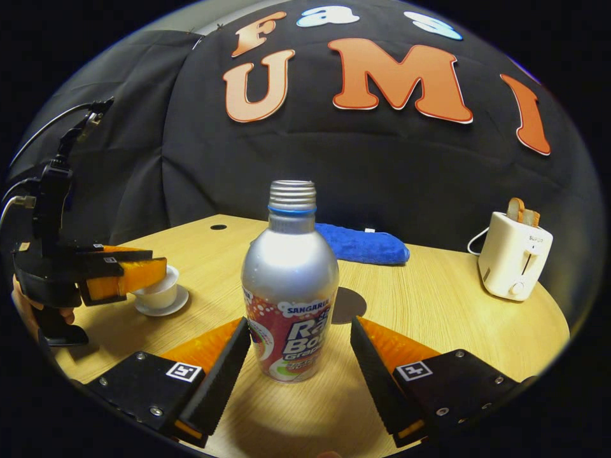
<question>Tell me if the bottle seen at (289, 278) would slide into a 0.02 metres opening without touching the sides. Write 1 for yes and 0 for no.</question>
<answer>0</answer>
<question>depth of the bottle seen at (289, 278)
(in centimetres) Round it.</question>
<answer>It's roughly 9 centimetres from the lens.</answer>
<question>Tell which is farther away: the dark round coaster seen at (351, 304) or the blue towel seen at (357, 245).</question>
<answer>The blue towel is the farther one.</answer>
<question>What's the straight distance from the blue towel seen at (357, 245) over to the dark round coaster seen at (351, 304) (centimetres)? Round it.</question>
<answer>Straight line: 16 centimetres.</answer>
